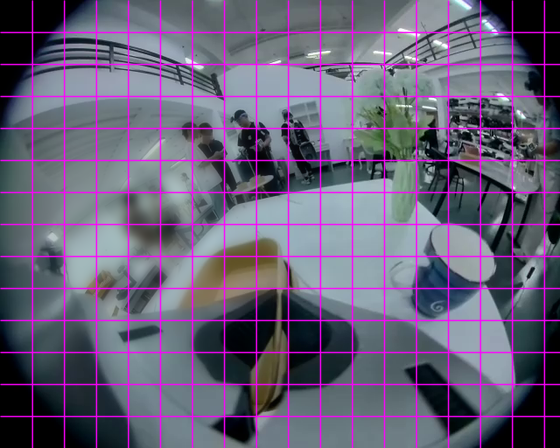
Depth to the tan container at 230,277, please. About 0.169 m.
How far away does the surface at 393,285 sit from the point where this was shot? About 0.143 m.
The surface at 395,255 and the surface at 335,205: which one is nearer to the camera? The surface at 395,255.
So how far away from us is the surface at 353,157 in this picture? About 3.025 m.
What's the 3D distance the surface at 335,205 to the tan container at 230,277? About 0.327 m.
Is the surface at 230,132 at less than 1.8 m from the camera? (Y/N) N.
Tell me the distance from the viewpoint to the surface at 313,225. About 0.320 m.
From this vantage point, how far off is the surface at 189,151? About 1.349 m.
